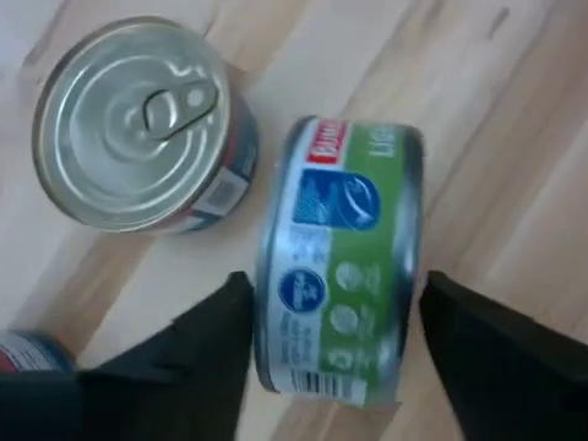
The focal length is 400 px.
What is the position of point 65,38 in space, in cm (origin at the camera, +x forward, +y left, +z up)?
(22.3, 12.8, 10.2)

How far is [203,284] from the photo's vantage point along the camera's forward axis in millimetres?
184

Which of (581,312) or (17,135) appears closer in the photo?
(581,312)

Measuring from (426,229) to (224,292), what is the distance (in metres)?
0.104

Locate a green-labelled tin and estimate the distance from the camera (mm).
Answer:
(335,265), 86 mm

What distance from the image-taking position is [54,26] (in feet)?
0.742

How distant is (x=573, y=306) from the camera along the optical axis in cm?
15.0

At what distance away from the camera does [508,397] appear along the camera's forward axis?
0.219 feet

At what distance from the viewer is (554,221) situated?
15.5cm

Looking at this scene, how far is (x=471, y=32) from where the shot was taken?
0.569ft

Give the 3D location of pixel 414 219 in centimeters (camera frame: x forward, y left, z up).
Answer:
(8.8, -2.7, 0.0)

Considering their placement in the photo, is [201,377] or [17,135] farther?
[17,135]

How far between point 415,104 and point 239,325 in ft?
0.436

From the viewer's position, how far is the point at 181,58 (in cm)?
15.2

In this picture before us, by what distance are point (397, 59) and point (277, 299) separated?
0.450 feet

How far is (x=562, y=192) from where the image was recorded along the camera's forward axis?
0.156 metres

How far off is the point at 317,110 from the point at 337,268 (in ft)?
0.379

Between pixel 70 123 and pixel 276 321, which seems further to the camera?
pixel 70 123
